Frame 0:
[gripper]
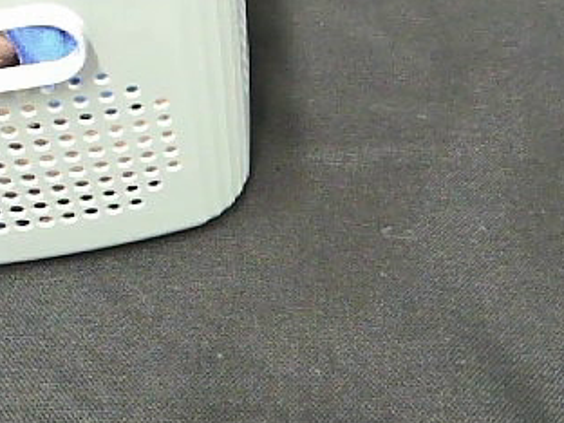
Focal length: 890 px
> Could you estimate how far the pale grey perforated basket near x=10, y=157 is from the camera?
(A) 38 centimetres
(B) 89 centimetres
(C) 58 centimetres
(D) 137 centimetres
(A)
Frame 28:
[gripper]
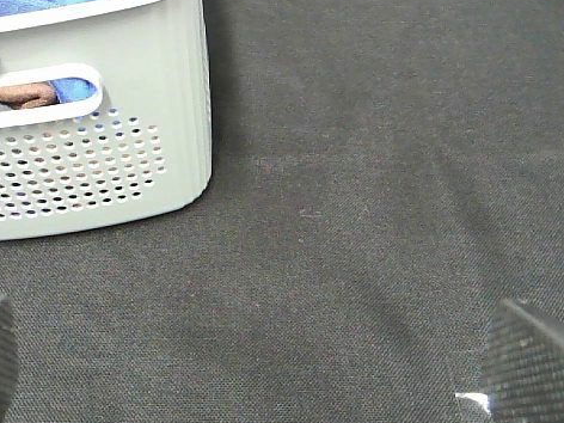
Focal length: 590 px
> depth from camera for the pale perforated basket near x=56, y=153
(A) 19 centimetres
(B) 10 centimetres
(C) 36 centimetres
(C)
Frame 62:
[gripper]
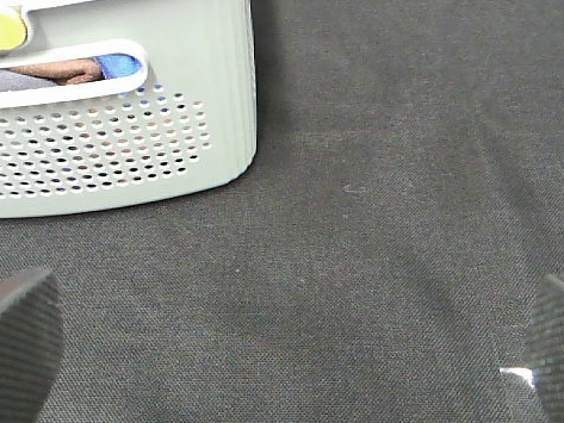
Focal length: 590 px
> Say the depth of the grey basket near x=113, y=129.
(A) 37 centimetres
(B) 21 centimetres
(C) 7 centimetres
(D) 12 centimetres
(A)
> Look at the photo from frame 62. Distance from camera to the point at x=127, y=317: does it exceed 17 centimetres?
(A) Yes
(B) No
(A)
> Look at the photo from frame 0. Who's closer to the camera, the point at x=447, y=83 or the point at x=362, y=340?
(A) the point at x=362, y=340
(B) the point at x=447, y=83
(A)
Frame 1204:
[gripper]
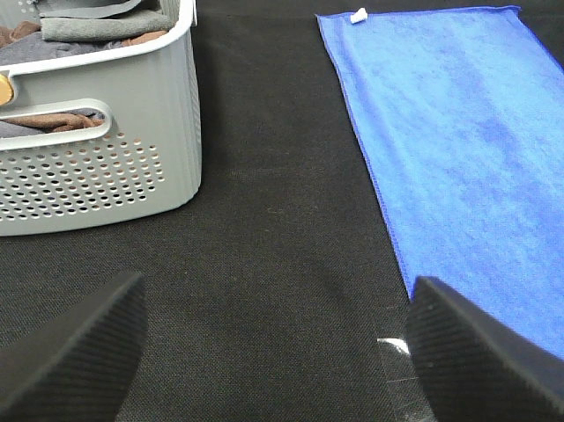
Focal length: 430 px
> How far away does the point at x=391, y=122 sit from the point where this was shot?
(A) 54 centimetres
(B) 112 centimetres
(A)
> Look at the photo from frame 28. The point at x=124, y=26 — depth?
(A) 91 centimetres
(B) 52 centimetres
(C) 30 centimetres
(C)
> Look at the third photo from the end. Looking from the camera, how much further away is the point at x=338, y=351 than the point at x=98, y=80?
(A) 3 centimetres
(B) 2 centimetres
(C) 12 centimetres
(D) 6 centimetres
(D)
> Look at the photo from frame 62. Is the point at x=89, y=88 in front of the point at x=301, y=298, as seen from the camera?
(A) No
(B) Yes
(B)
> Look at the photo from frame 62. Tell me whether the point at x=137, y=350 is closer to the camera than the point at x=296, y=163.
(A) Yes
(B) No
(A)
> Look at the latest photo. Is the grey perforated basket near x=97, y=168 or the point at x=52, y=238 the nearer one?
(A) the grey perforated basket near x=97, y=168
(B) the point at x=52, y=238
(A)
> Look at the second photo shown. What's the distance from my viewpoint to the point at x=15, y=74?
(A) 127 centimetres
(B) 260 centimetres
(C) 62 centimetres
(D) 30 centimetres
(D)
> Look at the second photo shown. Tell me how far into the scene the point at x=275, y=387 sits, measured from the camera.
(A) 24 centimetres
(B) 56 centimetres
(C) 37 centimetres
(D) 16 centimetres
(C)
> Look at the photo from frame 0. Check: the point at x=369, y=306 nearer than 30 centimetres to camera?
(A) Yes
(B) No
(B)
